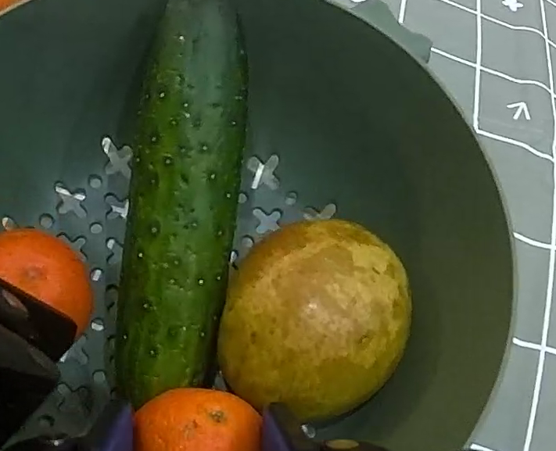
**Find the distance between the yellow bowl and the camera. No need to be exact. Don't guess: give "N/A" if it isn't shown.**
N/A

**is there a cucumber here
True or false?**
true

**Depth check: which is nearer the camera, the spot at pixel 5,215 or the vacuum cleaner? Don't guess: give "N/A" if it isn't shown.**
N/A

